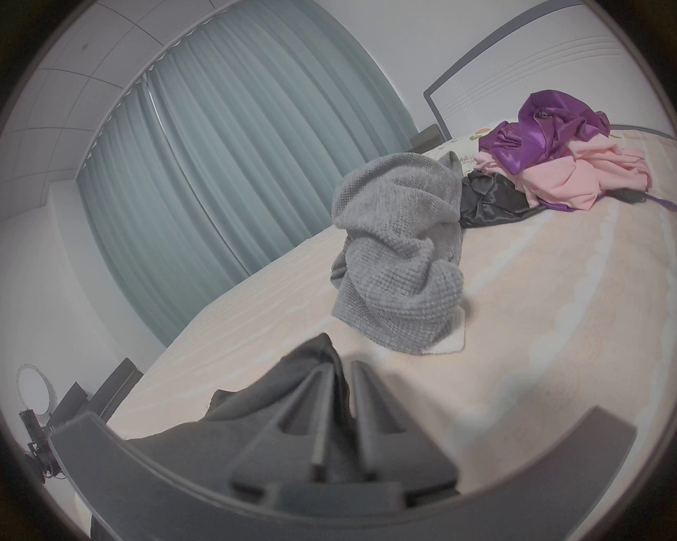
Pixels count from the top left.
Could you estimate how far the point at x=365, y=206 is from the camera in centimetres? 15.2
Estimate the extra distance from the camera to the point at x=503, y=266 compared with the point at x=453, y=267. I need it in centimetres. 2.9
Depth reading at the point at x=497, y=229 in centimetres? 16.4
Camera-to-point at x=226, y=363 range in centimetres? 23.1
